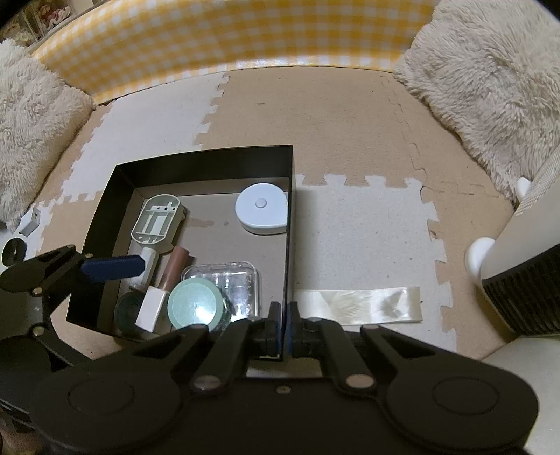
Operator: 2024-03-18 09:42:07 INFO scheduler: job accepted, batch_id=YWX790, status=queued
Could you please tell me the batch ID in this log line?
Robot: The batch ID is YWX790.
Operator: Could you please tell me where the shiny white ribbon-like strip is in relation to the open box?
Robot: The shiny strip lies on the mat just to the right of the open box.
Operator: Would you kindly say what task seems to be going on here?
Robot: A robot or gripper seems to be putting small items into an open container or taking them out.
Operator: camera to the grey plastic holder seen at 158,219 distance pls
Reply in plain English.
Robot: Somewhere near 10 inches.
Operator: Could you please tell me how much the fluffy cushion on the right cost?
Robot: Sorry, the photo can't show its price.
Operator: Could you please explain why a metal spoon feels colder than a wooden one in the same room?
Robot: Metal conducts heat away from your hand faster than wood does, so it feels colder at the same temperature.
